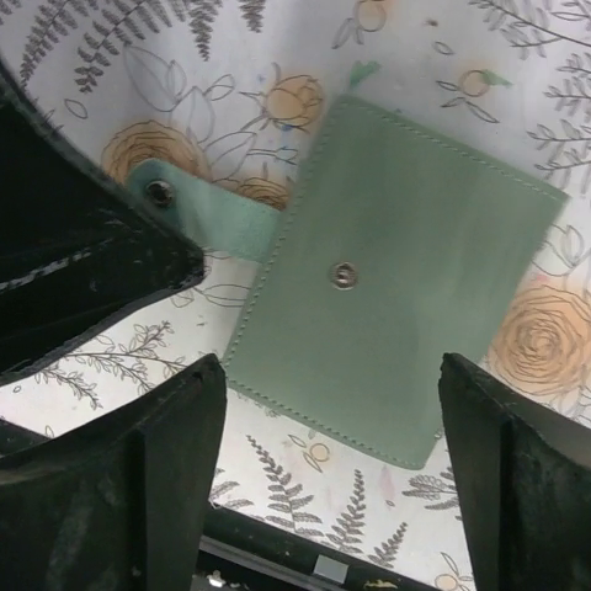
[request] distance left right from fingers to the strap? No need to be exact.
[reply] The lateral offset of the strap from the gripper fingertips is 0.04 m to the left.
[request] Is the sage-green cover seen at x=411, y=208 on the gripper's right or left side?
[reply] Measured against the claw, the sage-green cover lies right.
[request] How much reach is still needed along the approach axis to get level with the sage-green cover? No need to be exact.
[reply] The sage-green cover lies ahead of the gripper tips, along the gripper axis, by 0.05 m.
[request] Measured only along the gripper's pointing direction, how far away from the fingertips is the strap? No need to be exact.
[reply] Along the tool axis, the strap sits beyond the tool tip by 0.06 m.
